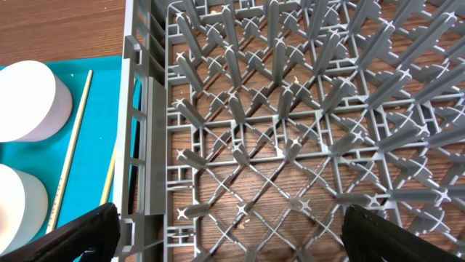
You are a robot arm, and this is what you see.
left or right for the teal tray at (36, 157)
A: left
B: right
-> A
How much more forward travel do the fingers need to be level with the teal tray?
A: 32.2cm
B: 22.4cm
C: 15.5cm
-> B
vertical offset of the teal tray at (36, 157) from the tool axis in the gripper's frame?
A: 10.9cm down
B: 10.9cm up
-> A
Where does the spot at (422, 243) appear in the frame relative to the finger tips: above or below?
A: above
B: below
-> B
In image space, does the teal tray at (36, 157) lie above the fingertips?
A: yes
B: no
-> A
